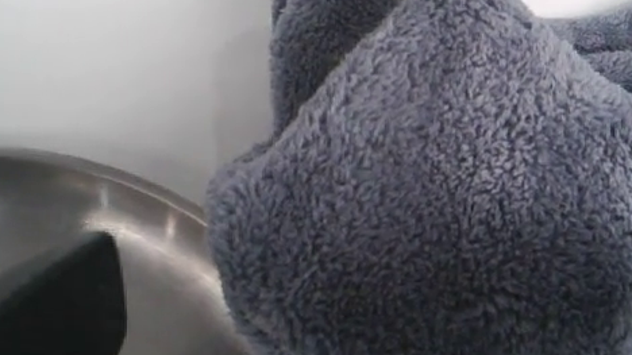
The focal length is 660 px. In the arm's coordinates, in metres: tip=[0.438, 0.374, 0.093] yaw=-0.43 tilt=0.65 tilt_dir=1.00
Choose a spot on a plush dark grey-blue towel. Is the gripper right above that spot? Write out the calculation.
Plush dark grey-blue towel: at (469, 200)
Spot straight below the gripper: (384, 317)
Gap right in the picture ≈ 0.016 m
Gap up in the picture ≈ 0.024 m
Picture right, in the arm's axes = (cos(yaw), sin(yaw)) = (cos(-0.43), sin(-0.43)) = (0.909, -0.417)
Picture up, in the arm's axes = (-sin(yaw), cos(yaw)) = (0.417, 0.909)
Move = gap right × picture right + gap up × picture up = 0.016 × (0.909, -0.417) + 0.024 × (0.417, 0.909) = (0.025, 0.015) m
Target = tip + move = (0.438, 0.374) + (0.025, 0.015) = (0.463, 0.389) m
Distance to move = √(0.025² + 0.015²) = 0.029 m
Lined up (within 0.02 m)? 0.029 ≥ 0.02, so no
